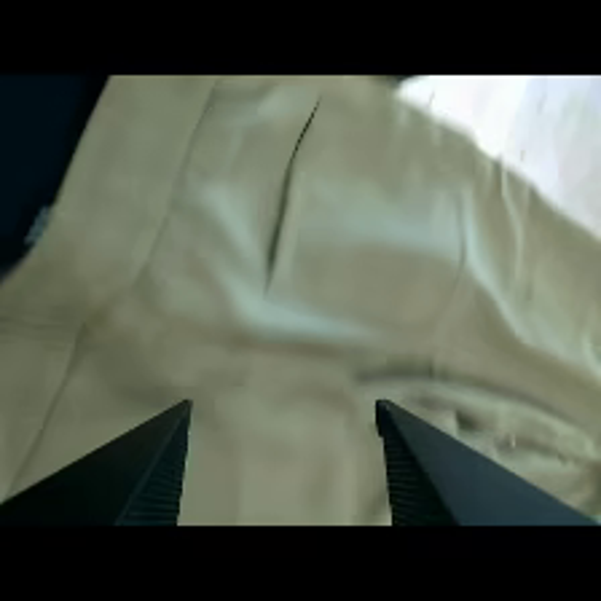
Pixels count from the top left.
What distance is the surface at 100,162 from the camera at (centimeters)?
About 31.2 centimeters from the camera.

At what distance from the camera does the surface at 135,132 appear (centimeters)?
It's roughly 32.1 centimeters from the lens.

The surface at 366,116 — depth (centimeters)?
Somewhere near 41.9 centimeters.

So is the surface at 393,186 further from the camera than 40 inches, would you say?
No

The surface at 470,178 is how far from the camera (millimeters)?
Somewhere near 465 millimeters.

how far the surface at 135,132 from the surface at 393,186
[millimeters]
Around 186 millimeters.

